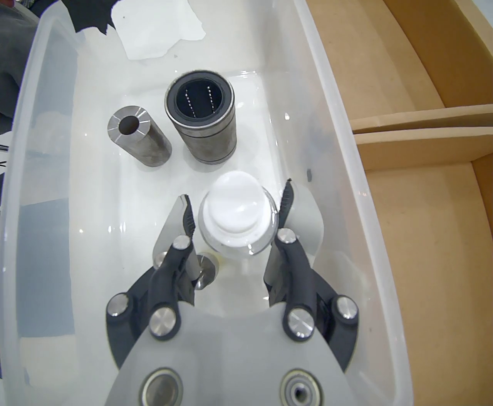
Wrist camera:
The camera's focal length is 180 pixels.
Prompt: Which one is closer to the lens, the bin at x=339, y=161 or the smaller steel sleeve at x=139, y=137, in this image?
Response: bin

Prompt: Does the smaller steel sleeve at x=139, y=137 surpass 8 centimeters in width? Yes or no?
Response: No.

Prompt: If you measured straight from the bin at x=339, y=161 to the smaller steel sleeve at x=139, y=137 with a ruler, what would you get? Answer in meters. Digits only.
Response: 0.149

